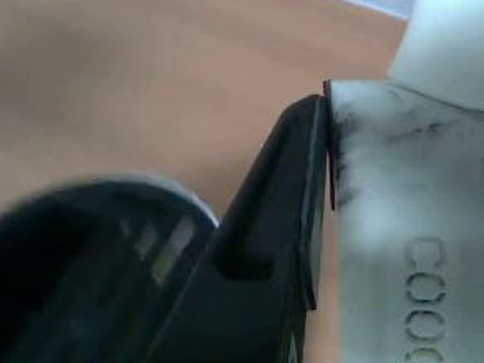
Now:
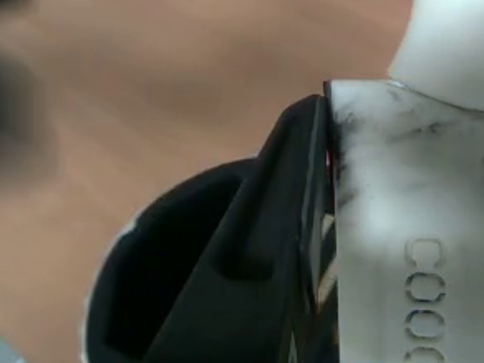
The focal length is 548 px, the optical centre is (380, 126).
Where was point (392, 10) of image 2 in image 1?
[284, 17]
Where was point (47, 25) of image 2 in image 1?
out of view
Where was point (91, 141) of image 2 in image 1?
out of view
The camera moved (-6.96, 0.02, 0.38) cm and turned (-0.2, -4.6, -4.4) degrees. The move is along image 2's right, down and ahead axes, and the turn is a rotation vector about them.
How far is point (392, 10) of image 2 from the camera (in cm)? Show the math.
Match in image 1: (284, 17)
Lens distortion: small
Without the rotation = (284, 17) rotated by (0.2, 4.6, 4.4) degrees = (337, 11)
Shift in x = 337 - 392 = -55 px
Pixels from centre = 337 - 380 = -43 px
Depth = (focal length * move right - pixels from centre * move ahead) / shift = (548 * (-6.96) - (-43) * 0.38) / (-55) = (-3814.08 - (-16.34)) / (-55) = -3797.74 / (-55) = 69.0 cm
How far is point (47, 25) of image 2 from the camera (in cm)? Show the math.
Match in image 1: out of view, so can't triangulate
Depth by eye ~ 70.9 cm
